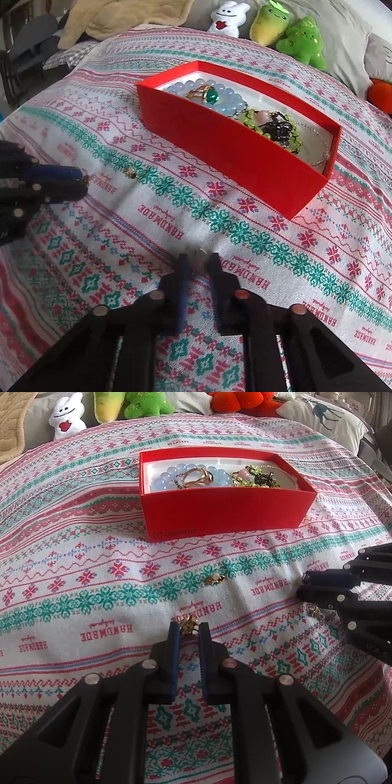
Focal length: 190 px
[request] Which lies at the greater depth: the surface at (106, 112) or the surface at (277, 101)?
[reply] the surface at (106, 112)
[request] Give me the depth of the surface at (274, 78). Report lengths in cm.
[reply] ~26.4 cm
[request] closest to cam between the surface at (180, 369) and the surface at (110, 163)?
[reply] the surface at (180, 369)
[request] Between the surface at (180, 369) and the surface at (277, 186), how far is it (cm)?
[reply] ~13.6 cm
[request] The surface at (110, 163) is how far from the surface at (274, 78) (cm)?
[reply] ~30.3 cm
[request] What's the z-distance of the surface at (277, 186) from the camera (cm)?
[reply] ~12.5 cm
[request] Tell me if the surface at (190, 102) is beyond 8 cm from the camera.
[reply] yes
